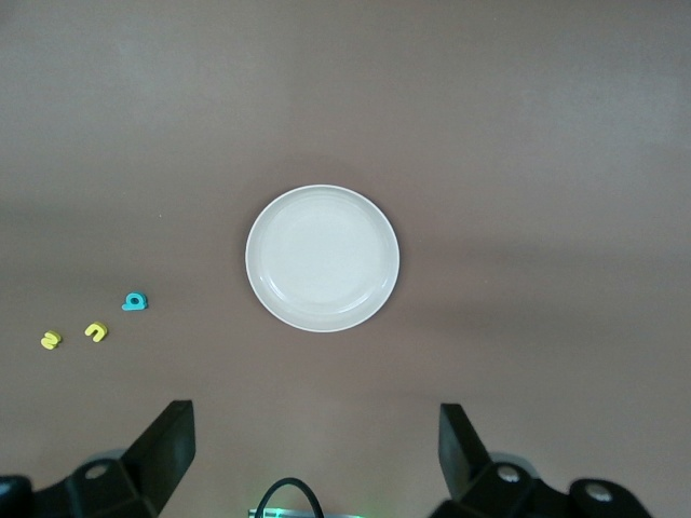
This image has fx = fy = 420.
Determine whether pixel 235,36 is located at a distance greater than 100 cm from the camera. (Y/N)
N.
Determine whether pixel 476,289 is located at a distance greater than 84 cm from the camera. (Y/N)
N.
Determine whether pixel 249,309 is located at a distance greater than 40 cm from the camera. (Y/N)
Y.
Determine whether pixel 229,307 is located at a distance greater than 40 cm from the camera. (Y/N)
Y.
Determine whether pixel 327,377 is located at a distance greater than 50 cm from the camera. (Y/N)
Y.
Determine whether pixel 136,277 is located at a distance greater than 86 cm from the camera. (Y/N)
N.
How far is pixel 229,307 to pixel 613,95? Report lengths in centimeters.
I'd say 56.6 cm.
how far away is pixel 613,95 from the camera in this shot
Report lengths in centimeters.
Somewhere near 50.8 cm.
